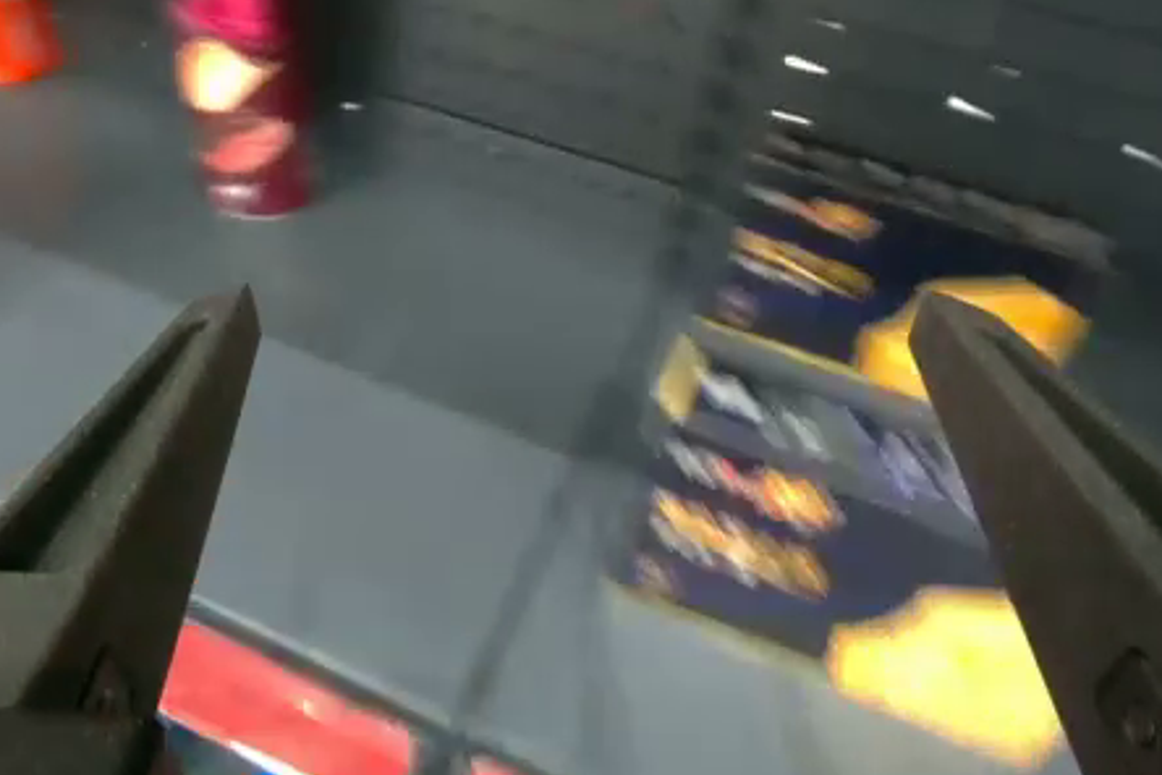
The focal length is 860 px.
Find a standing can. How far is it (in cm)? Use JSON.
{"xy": [234, 43], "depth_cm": 41.1}
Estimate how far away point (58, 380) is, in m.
0.384
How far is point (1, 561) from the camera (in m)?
0.078
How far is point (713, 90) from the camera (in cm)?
43.2
